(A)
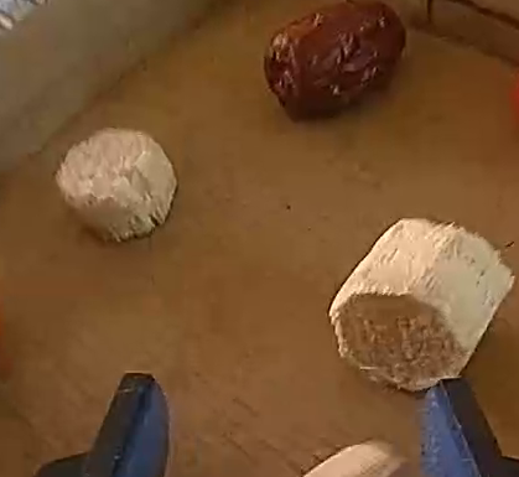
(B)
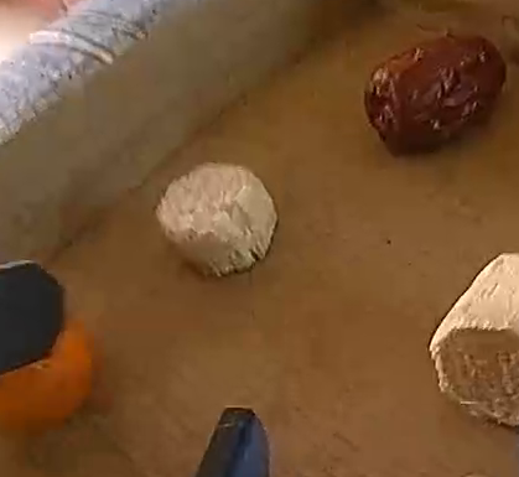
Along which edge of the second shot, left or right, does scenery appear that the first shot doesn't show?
Left.
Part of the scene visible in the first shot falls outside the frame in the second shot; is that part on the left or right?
Right.
